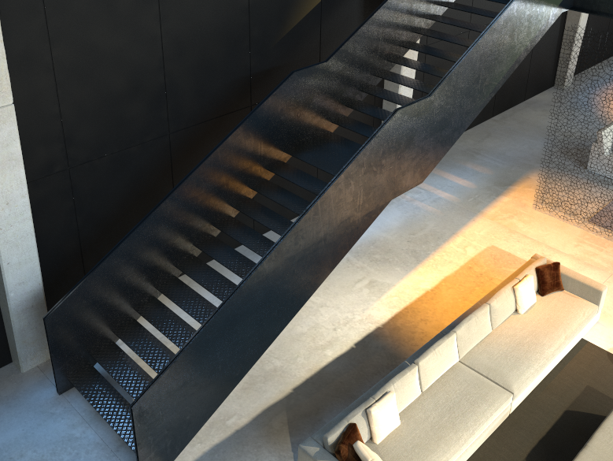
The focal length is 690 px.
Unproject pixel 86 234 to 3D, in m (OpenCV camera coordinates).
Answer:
(-2.73, 0.04, 8.69)

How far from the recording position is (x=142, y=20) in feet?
26.0

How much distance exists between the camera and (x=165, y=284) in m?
8.71

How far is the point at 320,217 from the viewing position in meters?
7.57

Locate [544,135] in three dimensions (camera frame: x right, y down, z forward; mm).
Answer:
(5048, -1992, 14418)

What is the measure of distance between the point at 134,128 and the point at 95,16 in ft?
4.97

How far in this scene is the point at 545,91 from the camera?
54.4 ft

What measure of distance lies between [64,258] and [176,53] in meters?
2.87

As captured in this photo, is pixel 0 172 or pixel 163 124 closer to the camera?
pixel 0 172

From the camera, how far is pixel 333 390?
8395 mm

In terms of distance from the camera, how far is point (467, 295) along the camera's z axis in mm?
9908

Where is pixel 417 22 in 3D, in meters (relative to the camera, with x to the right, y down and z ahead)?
(1.71, -3.19, 10.33)

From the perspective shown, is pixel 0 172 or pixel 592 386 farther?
pixel 592 386

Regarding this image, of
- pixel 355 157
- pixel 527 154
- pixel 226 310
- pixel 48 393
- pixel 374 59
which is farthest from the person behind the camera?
pixel 527 154

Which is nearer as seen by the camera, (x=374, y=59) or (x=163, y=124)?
(x=163, y=124)

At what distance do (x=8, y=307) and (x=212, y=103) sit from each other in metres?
3.52

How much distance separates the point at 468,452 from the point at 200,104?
17.3ft

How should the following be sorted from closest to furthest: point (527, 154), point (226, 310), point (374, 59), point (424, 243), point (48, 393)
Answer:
point (226, 310)
point (48, 393)
point (374, 59)
point (424, 243)
point (527, 154)

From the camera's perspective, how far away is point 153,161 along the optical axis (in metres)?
8.95

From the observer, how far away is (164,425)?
7.09m

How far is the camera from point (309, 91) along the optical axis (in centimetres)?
921

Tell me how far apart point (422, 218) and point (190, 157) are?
426 cm

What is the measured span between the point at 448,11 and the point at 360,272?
17.6 feet
